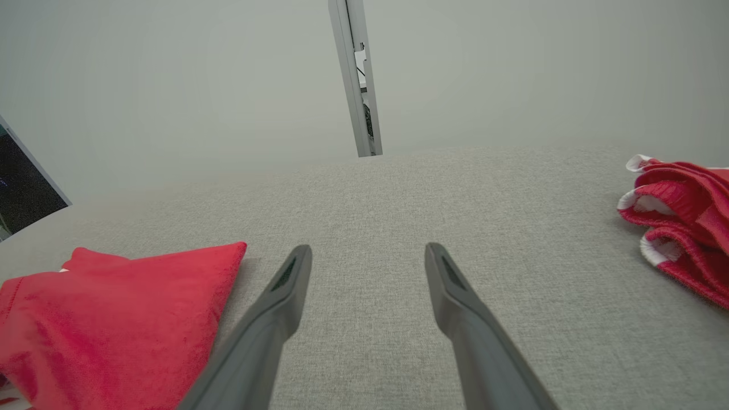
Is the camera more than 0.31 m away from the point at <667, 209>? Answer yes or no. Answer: no
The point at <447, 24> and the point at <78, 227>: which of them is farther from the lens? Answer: point at <447, 24>
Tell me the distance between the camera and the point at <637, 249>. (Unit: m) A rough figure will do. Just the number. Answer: 0.20
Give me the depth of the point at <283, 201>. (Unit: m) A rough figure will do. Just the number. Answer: 0.34
